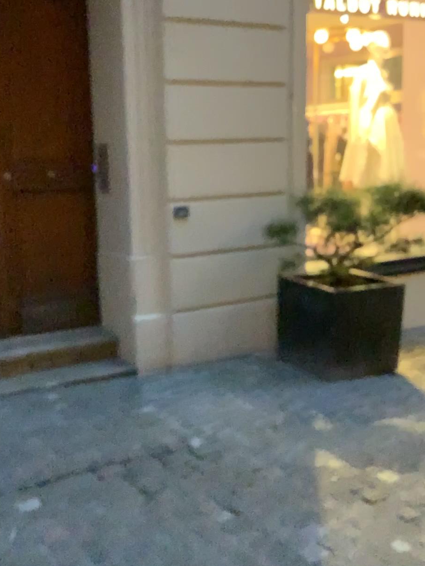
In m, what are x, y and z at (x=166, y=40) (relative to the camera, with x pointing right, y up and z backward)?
(-0.29, 1.56, -4.76)

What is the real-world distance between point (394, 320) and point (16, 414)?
250 cm

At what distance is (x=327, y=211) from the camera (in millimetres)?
4930

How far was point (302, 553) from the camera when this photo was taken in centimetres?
261

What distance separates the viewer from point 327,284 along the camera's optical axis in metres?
4.88

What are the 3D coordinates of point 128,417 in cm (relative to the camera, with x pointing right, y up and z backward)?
(-46, -74, -413)

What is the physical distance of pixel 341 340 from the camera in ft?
16.0

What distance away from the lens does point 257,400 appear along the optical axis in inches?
176

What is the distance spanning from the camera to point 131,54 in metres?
4.66

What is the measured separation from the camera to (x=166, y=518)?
290 cm

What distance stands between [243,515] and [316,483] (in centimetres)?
45

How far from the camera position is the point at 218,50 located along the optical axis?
492 cm

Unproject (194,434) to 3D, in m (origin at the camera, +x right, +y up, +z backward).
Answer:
(-0.09, -0.78, -3.87)

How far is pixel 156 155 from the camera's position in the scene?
190 inches
